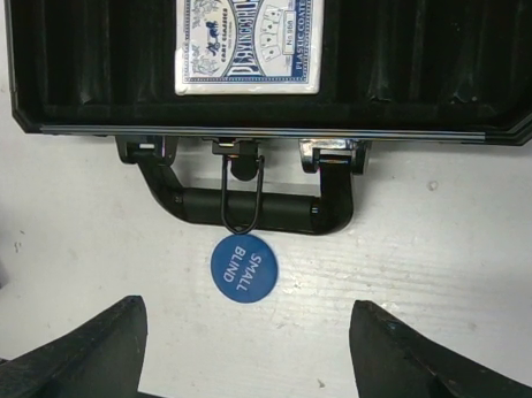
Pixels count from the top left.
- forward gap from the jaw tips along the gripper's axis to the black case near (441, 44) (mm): 162
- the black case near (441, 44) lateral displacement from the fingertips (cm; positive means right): 9.9
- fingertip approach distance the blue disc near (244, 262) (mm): 130
